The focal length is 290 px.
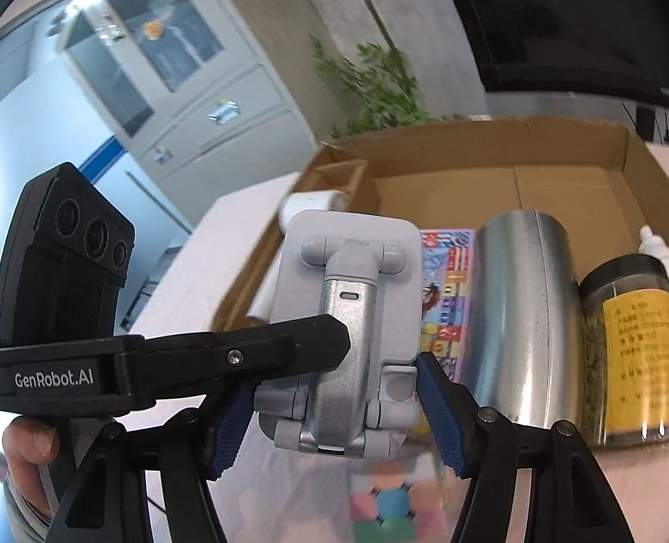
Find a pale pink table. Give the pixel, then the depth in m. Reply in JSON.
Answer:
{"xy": [291, 494], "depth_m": 0.199}

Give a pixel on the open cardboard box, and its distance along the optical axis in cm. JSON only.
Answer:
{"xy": [500, 144], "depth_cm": 29.2}

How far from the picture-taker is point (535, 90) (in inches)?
17.47

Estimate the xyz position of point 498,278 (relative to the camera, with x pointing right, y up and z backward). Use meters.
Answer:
(0.105, -0.004, -0.165)

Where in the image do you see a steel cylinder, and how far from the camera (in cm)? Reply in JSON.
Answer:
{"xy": [523, 322], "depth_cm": 13.5}

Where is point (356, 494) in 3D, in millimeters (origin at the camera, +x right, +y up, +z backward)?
(13, -137, -138)

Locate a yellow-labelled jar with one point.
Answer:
(635, 346)

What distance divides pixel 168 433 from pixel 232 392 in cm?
2.8

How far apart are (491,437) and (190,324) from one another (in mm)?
458

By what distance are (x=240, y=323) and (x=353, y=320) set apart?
19.2 centimetres

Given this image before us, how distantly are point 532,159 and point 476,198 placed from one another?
0.339 ft

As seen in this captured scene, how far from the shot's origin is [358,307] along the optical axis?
0.107m

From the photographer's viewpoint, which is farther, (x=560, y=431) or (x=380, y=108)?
(x=380, y=108)

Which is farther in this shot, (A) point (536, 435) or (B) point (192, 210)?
(B) point (192, 210)

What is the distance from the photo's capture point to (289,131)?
694mm

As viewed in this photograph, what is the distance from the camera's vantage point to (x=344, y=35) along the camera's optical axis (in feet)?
2.365

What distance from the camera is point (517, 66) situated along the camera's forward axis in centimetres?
42.4

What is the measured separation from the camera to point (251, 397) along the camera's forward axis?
10.3cm

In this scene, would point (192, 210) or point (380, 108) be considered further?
point (192, 210)

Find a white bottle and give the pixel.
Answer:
[663, 252]

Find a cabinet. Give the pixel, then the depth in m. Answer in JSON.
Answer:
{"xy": [173, 62], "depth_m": 0.598}

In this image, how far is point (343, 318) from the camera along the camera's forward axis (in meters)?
0.105

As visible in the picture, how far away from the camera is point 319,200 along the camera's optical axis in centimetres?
28.1
